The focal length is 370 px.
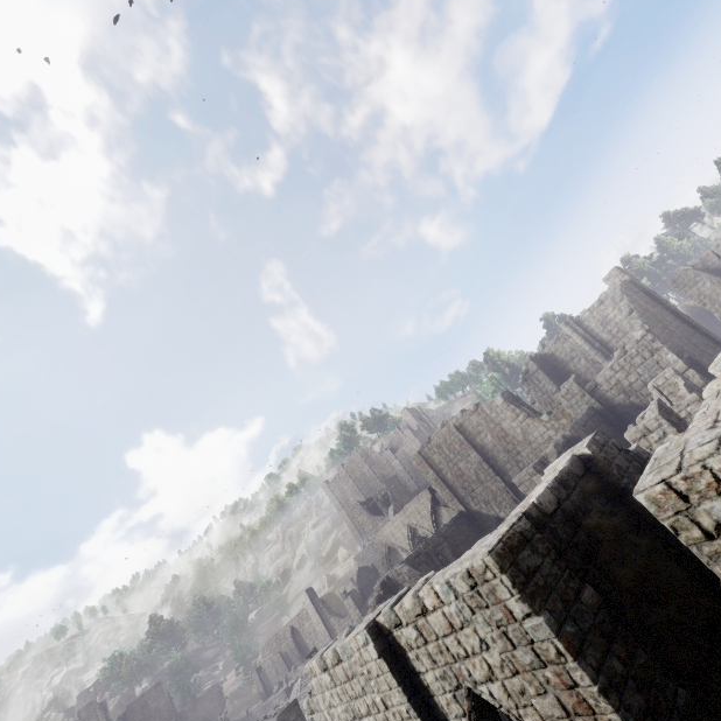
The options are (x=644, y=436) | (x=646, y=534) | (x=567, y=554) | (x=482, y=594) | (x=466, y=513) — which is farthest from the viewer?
(x=466, y=513)

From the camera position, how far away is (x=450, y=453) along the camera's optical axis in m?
31.5

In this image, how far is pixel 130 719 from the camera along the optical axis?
45370 mm

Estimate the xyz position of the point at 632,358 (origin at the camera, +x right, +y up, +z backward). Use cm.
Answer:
(1533, 5, -2114)

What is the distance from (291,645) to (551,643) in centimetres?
5065

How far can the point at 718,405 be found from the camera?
493 centimetres

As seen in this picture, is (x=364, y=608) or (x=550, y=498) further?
(x=364, y=608)

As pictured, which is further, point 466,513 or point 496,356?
point 496,356

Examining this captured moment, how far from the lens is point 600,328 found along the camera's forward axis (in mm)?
30186

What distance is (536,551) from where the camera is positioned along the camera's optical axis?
248 inches

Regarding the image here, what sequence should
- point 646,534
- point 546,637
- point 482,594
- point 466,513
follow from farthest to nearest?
point 466,513, point 646,534, point 482,594, point 546,637

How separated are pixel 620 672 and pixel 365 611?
4072 centimetres

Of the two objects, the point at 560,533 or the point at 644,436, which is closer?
the point at 560,533

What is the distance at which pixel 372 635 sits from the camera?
8.95m

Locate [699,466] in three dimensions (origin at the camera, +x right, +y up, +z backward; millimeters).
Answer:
(3372, -1060, -3731)

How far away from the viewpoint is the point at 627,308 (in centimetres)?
2356

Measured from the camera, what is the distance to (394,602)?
8684mm

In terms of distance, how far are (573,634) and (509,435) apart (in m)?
23.3

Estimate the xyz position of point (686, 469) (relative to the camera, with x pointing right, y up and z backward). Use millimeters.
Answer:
(3328, -1123, -3826)

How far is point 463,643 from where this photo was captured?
7.20m

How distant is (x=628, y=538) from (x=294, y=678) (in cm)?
4794

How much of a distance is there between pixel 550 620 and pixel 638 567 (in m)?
3.22

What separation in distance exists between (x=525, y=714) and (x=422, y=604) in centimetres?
230
